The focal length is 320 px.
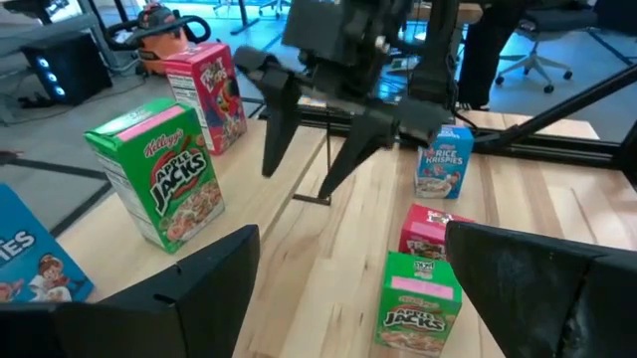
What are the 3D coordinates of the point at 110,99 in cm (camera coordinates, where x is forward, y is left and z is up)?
(278.9, 183.9, 72.0)

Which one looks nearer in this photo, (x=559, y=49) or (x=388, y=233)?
(x=388, y=233)

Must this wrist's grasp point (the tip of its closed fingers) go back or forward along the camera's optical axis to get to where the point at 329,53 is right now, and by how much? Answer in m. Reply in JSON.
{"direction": "forward", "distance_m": 0.090}

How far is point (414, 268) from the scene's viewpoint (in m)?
0.31

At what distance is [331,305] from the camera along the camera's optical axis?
41.5 centimetres

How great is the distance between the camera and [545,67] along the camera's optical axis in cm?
312.1

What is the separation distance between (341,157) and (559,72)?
3754 mm

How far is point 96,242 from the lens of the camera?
0.31m

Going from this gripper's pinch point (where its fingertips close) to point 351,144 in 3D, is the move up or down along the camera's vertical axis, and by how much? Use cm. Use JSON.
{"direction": "up", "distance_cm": 4.8}

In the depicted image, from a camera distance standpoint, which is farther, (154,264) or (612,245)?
(612,245)

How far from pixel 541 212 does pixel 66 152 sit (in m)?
2.68

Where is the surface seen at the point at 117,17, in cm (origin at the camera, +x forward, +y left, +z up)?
(339.9, 217.2, 176.1)

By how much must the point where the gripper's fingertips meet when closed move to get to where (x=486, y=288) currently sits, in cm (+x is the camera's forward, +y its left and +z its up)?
(-2.5, -3.3, -0.9)

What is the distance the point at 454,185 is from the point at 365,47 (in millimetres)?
393

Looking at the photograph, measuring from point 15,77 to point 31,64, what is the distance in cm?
42.8

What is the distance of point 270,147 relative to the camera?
0.891 feet

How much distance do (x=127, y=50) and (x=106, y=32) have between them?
25.8 cm

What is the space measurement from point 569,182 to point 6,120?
3543 millimetres

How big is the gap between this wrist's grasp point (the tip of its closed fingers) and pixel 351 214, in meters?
0.44

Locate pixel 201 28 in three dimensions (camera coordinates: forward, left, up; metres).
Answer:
(3.572, 1.338, 1.720)

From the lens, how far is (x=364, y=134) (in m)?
0.24

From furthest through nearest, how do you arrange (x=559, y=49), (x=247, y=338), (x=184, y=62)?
1. (x=559, y=49)
2. (x=247, y=338)
3. (x=184, y=62)

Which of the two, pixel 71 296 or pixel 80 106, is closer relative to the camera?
pixel 71 296

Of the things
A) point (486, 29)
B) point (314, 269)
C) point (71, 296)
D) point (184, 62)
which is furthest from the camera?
point (486, 29)

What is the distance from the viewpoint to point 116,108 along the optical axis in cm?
266.9

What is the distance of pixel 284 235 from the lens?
513mm

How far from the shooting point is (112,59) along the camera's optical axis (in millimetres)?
3101
